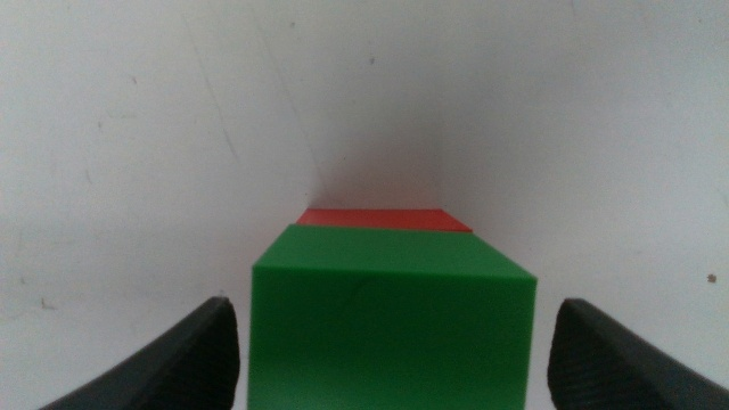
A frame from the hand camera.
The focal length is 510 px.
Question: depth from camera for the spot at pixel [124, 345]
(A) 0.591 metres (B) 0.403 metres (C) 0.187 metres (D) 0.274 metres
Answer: (C)

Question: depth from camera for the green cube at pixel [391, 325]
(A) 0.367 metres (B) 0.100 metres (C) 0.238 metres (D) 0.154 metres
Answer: (B)

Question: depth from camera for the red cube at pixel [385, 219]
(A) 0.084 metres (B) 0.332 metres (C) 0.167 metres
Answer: (C)

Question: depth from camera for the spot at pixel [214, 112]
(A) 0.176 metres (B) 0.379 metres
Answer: (A)

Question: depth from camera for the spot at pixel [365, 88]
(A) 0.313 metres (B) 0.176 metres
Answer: (B)

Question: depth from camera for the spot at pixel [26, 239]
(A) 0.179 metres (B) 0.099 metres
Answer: (A)

